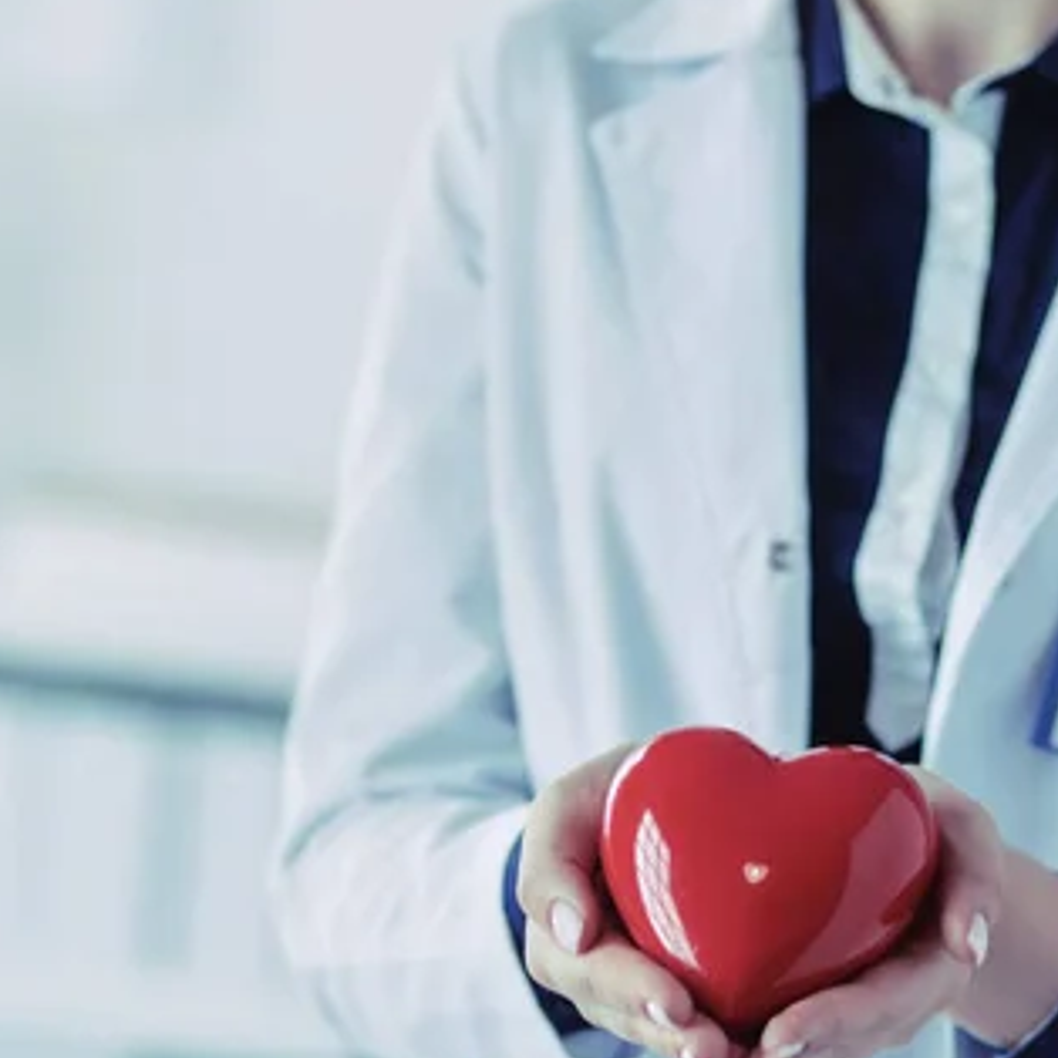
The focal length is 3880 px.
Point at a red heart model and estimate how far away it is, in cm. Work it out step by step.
Position in the image: (763, 867)
Edge pixels: (601, 857), (935, 874)
Size in the image = √((935 − 601)² + (874 − 857)²) = 334 px
Actual size ≈ 9.9 cm
Depth = focal length × actual size ÷ size in the image = 3880 × 9.9 ÷ 334 = 115.0 cm
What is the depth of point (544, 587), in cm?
139.4
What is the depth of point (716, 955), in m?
1.140
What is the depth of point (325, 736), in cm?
139.4
